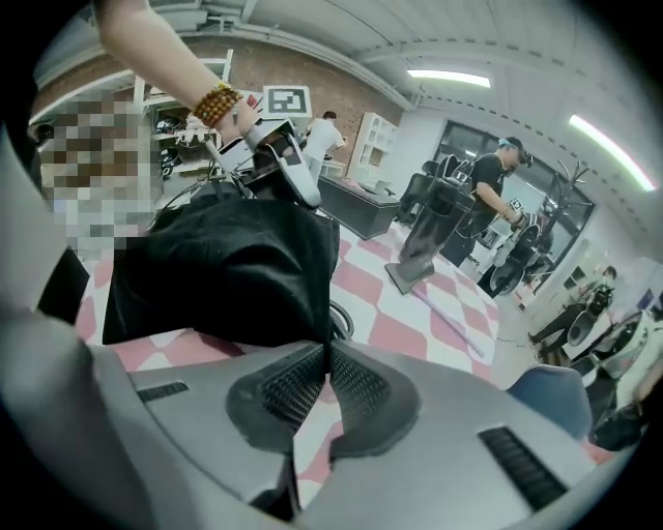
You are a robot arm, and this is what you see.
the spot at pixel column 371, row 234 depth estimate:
367 millimetres
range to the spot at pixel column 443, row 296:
278 millimetres
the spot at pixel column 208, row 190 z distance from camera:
1156 millimetres
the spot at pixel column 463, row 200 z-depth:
201 millimetres
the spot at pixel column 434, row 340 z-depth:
196 millimetres
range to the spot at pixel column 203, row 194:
1140 millimetres
